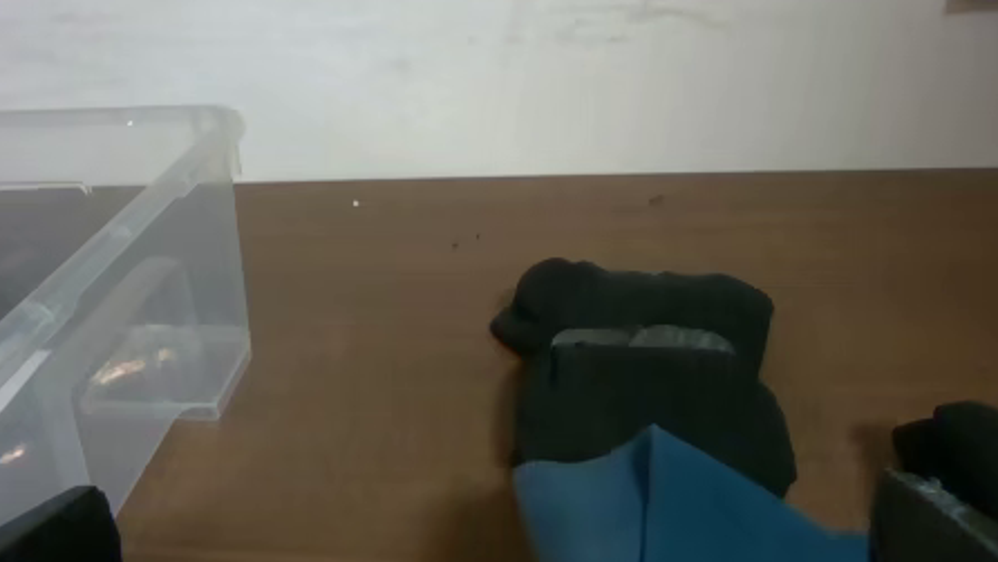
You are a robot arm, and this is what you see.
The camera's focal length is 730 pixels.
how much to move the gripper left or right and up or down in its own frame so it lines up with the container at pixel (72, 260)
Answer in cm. The alignment correction needed for the container at pixel (72, 260) in the gripper frame is 13.1 centimeters left and 3.0 centimeters down.
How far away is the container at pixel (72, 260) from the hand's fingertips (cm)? 19.9 centimeters in a straight line.
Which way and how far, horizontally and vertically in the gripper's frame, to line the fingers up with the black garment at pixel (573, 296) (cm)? The in-plane displacement from the gripper axis to the black garment at pixel (573, 296) amounts to 6.0 centimeters right and 11.5 centimeters down.
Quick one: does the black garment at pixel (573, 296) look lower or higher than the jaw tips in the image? The black garment at pixel (573, 296) is higher in the image.
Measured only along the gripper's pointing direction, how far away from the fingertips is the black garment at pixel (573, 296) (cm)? The black garment at pixel (573, 296) is 28.7 centimeters ahead.
